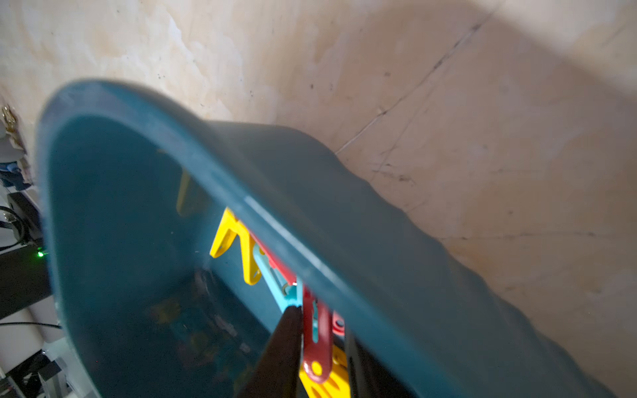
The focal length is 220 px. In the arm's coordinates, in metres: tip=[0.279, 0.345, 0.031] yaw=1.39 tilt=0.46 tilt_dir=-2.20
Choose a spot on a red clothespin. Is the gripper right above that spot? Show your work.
Red clothespin: pixel (317, 358)
Spot straight below the gripper: (320, 323)
Gap right in the picture ≈ 0.004 m
Gap up in the picture ≈ -0.004 m
Picture right, in the arm's axes = (cos(yaw), sin(yaw)) = (cos(1.39), sin(1.39)) = (0.180, 0.984)
Picture up, in the arm's axes = (-sin(yaw), cos(yaw)) = (-0.984, 0.180)
Move = gap right · picture right + gap up · picture up = 0.004 · (0.180, 0.984) + (-0.004) · (-0.984, 0.180) = (0.005, 0.003) m
Target = tip + move = (0.279, 0.345) + (0.005, 0.003) = (0.284, 0.348) m
Length of the move = √(0.005² + 0.003²) = 0.006 m
Lined up (within 0.02 m)? 0.006 < 0.02, so yes
